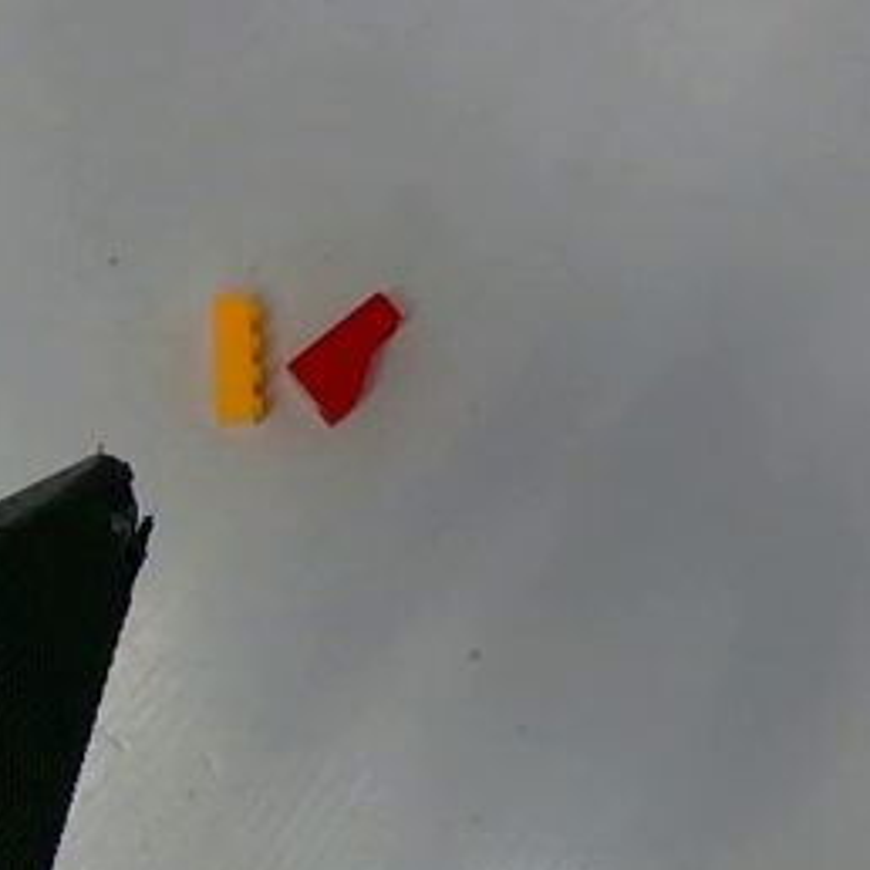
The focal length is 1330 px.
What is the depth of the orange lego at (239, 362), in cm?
34.3
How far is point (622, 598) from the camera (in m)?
0.358
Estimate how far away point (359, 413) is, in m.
0.354
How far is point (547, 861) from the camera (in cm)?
34.2
